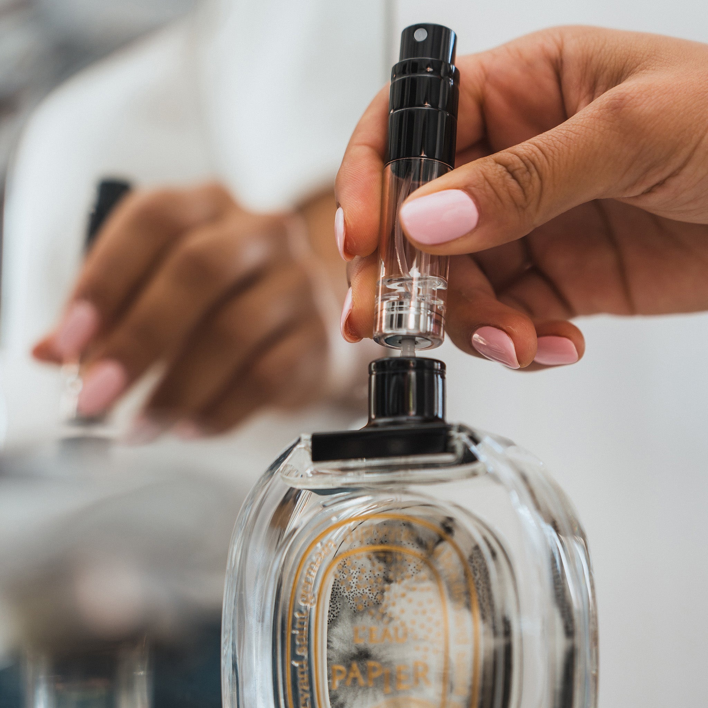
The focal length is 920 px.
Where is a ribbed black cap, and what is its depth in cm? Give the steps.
Pixel: (425, 95)
Endpoints: (420, 156), (429, 22)
Size in pixels = sqrt((429 - 420)**2 + (156 - 22)**2) = 134 px
Physical size ~ 2.9 cm
Distance = focal length * physical size / size in pixels = 920 * 2.9 / 134 = 19.9 cm
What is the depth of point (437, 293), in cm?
20.5
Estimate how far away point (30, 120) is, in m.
0.25
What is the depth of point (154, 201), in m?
0.26
